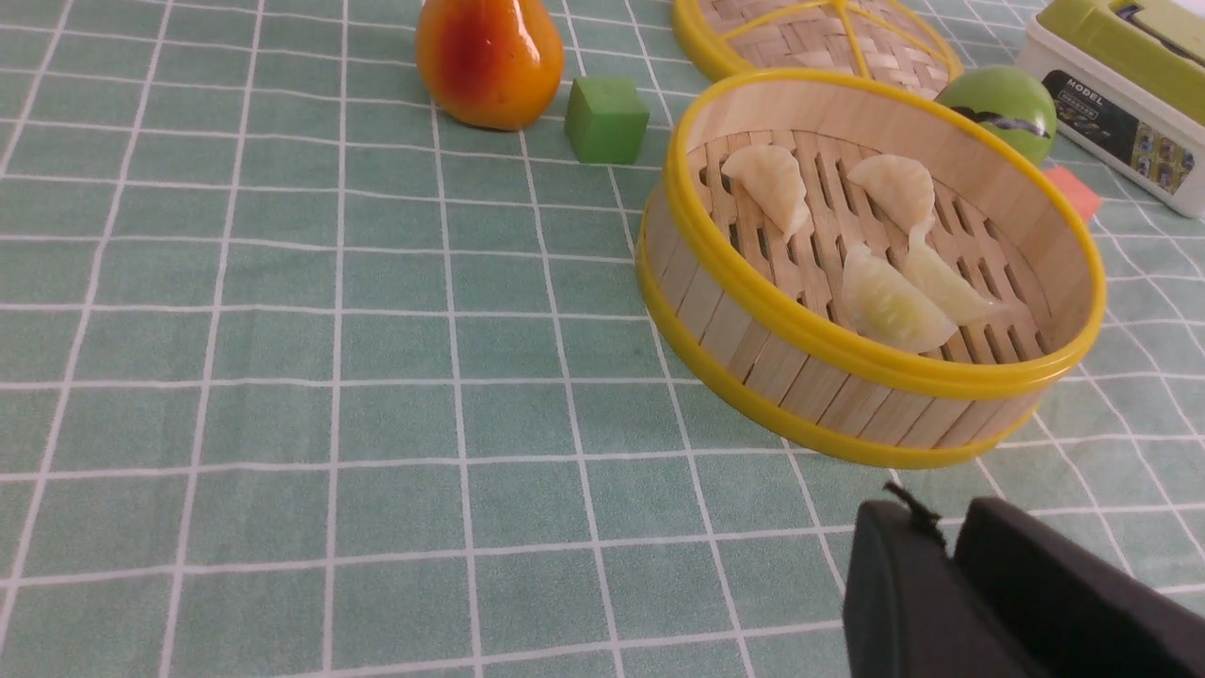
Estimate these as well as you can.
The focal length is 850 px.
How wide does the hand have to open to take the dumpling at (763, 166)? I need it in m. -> 0.028 m
